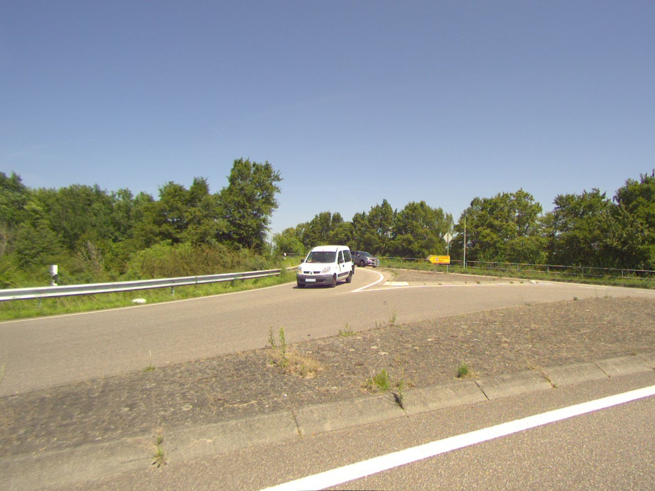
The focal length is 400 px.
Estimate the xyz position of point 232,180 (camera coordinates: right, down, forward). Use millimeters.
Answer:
(-9002, -5974, 38895)

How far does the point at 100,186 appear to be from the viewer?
68.0 metres

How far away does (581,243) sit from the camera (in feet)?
122

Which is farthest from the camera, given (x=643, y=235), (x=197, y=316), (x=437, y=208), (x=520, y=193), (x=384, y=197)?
(x=384, y=197)

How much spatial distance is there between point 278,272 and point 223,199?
61.0 feet

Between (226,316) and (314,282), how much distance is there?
9.55 metres

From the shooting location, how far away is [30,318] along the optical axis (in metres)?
9.87

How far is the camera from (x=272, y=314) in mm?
9177

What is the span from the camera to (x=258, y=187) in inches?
1476

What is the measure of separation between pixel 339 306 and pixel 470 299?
13.3 ft

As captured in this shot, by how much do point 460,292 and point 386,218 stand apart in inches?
1816

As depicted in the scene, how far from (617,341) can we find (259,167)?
1405 inches

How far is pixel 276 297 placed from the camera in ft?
42.1

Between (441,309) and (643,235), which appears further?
(643,235)

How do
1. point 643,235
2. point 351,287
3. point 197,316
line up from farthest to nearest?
point 643,235, point 351,287, point 197,316

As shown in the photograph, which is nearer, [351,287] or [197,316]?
[197,316]

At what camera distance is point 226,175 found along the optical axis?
37.9m

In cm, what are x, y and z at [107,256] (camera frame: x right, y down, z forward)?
(-2144, 107, 4058)

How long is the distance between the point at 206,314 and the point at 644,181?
38.5m

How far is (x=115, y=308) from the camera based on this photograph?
37.0ft

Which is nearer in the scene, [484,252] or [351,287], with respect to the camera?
[351,287]

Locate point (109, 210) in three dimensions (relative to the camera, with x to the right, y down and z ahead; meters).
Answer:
(-34.38, -5.35, 65.80)

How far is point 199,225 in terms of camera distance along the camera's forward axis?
110 ft
